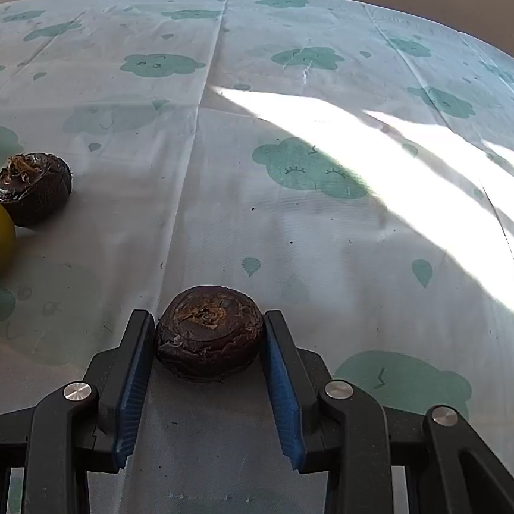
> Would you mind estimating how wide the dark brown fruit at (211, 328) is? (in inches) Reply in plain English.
The width of the dark brown fruit at (211, 328) is 1.3in.
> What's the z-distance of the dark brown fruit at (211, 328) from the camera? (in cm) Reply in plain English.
The distance between the lens and the dark brown fruit at (211, 328) is 10.6cm.
